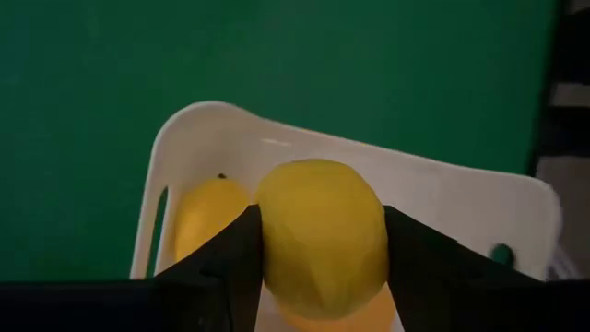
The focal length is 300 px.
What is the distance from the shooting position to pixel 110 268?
199 mm

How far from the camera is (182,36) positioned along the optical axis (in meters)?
0.193

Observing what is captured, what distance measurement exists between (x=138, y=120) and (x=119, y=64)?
36 mm

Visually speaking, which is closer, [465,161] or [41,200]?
[41,200]

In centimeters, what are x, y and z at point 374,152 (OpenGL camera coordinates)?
(5.2, 1.1, -19.9)

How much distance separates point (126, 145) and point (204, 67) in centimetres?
7.2

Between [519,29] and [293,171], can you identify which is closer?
[293,171]

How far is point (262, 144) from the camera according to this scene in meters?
0.194

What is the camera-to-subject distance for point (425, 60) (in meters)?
0.230

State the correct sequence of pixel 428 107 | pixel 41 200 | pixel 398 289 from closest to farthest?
pixel 398 289 < pixel 41 200 < pixel 428 107

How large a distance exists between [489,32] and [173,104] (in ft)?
0.821

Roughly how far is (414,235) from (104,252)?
0.202 meters

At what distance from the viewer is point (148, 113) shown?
0.637 feet

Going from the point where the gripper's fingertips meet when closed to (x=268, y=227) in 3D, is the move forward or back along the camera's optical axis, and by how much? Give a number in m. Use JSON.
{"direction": "back", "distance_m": 0.018}

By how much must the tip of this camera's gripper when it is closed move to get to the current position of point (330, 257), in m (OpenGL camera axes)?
(-0.001, -0.006, 0.024)

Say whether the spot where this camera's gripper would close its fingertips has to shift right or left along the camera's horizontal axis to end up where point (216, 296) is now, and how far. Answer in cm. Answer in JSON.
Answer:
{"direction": "left", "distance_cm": 2.5}

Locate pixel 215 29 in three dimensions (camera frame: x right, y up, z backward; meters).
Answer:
(-0.054, 0.092, -0.197)

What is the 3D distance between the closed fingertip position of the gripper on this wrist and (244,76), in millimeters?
133

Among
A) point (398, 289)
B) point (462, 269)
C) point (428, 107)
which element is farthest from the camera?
point (428, 107)

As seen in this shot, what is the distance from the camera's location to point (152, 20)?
18.8cm

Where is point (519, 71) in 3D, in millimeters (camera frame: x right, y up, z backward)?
(187, 82, -249)

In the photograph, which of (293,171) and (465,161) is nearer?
(293,171)

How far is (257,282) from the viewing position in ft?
0.288

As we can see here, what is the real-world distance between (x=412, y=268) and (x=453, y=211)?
0.125 meters

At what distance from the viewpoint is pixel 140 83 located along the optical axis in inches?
7.52

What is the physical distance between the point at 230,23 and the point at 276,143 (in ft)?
0.282

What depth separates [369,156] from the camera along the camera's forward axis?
0.199m
